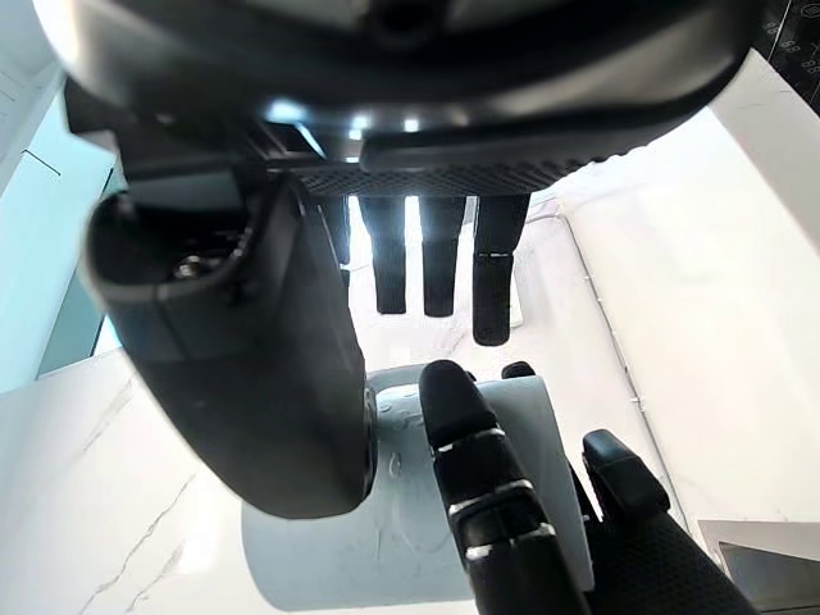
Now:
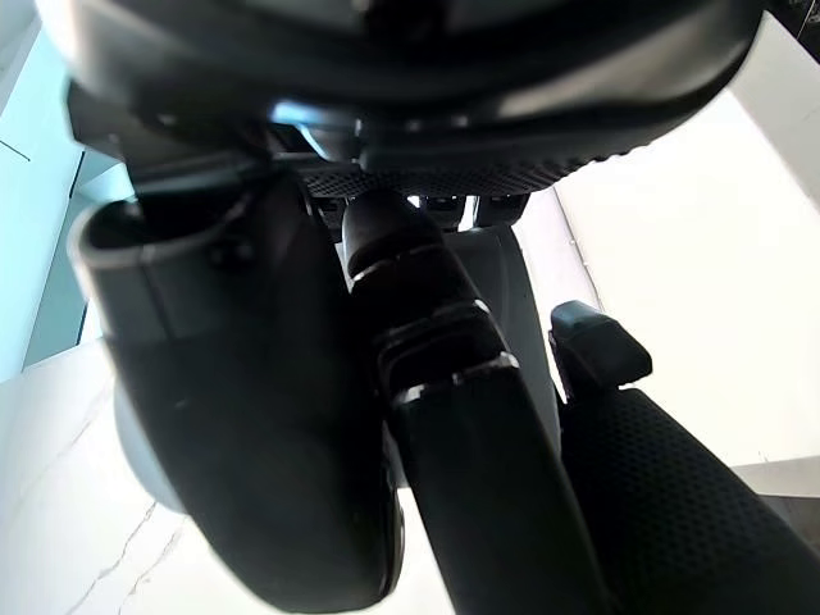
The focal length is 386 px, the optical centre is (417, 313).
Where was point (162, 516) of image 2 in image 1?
[163, 533]
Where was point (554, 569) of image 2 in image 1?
out of view
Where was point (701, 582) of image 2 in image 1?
out of view
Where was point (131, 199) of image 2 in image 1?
on the gripper
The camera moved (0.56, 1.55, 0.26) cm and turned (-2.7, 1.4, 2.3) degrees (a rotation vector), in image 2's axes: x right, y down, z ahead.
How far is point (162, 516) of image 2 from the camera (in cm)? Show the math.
Match in image 1: (163, 533)
Lens distortion: small
With the camera's turn undone = (163, 533) rotated by (2.7, -1.4, -2.3) degrees = (165, 523)
Shift in y = 523 - 516 = 7 px, too small to triangulate
Depth ~ 78.3 cm
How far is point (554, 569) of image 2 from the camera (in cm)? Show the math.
Match in image 1: out of view, so can't triangulate
Depth ~ 7.4 cm
